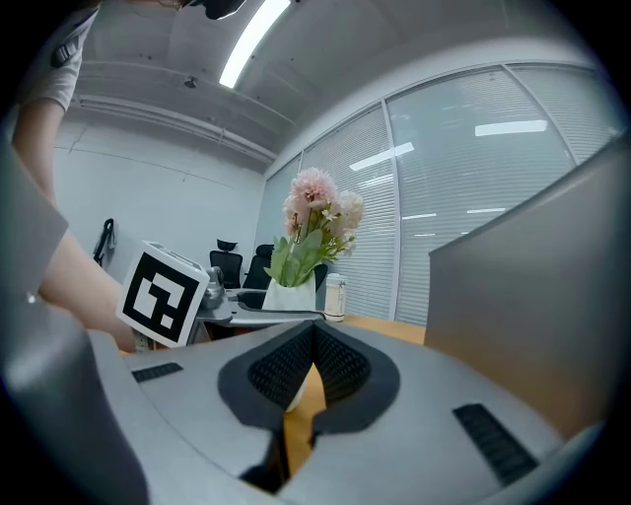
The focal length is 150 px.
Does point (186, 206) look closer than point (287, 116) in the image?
Yes

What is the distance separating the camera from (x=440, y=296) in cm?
13.6

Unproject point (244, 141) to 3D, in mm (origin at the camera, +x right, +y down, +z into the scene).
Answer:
(-1140, -1677, 1876)

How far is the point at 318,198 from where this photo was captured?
16.9 cm

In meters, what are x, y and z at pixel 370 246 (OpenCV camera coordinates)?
(0.315, -0.020, 0.861)

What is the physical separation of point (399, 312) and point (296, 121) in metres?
2.920

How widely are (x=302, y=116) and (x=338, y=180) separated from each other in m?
1.802

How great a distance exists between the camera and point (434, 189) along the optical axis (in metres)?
0.623

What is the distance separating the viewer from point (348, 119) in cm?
113.6

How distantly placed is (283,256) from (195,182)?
2.764 m

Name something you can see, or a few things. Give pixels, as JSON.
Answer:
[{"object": "basket wall", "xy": [532, 317]}]

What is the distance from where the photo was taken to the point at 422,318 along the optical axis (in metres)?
0.586

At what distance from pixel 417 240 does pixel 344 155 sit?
36.62 inches

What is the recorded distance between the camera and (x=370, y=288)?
820 mm

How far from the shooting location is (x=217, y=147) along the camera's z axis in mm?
2044

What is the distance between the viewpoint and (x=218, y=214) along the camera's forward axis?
210.3 cm

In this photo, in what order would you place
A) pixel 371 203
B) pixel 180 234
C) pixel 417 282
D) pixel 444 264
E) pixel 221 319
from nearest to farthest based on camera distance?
pixel 221 319, pixel 444 264, pixel 417 282, pixel 371 203, pixel 180 234

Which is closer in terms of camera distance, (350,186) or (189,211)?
(350,186)
